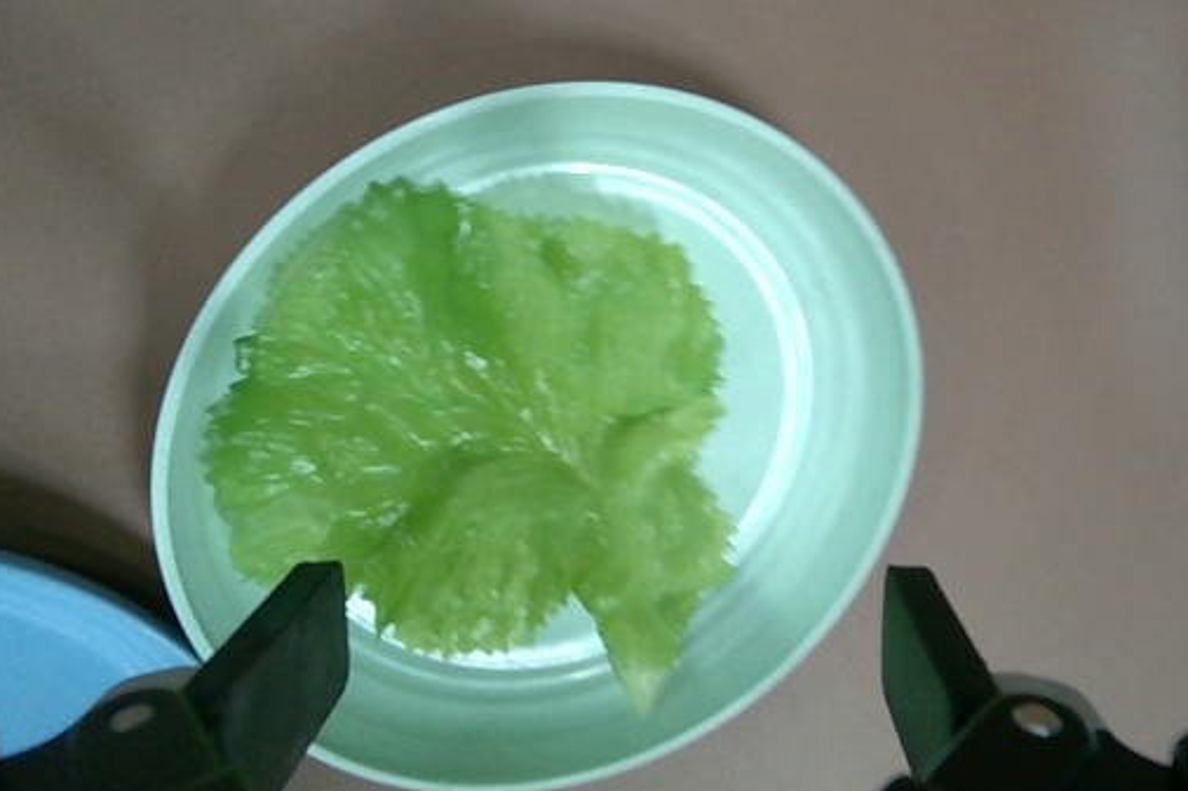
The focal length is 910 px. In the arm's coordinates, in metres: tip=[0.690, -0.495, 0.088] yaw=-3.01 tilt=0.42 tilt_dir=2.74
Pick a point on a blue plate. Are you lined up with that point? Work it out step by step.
Blue plate: at (24, 644)
Spot straight below the gripper: (526, 440)
Error right in the image ~ -0.117 m
Error up in the image ~ -0.032 m
Image right, in the arm's axes = (cos(yaw), sin(yaw)) = (cos(-3.01), sin(-3.01)) = (-0.991, -0.131)
Image up, in the arm's axes = (-sin(yaw), cos(yaw)) = (0.131, -0.991)
Move = error right * image right + error up * image up = -0.117 * (-0.991, -0.131) + (-0.032) * (0.131, -0.991) = (0.112, 0.047) m
New position = tip + move = (0.690, -0.495) + (0.112, 0.047) = (0.802, -0.448) m
Length of the move = sqrt(0.112**2 + 0.047**2) = 0.121 m
Lined up (within 0.02 m)? 0.121 >= 0.02, so no
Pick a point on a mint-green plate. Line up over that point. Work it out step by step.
Mint-green plate: at (808, 461)
Spot straight below the gripper: (526, 440)
Error right in the image ~ 0.086 m
Error up in the image ~ -0.029 m
Image right, in the arm's axes = (cos(yaw), sin(yaw)) = (cos(-3.01), sin(-3.01)) = (-0.991, -0.131)
Image up, in the arm's axes = (-sin(yaw), cos(yaw)) = (0.131, -0.991)
Move = error right * image right + error up * image up = 0.086 * (-0.991, -0.131) + (-0.029) * (0.131, -0.991) = (-0.089, 0.017) m
New position = tip + move = (0.690, -0.495) + (-0.089, 0.017) = (0.601, -0.478) m
Length of the move = sqrt((-0.089)**2 + 0.017**2) = 0.091 m
Lined up before moving (within 0.02 m)? 0.091 >= 0.02, so no
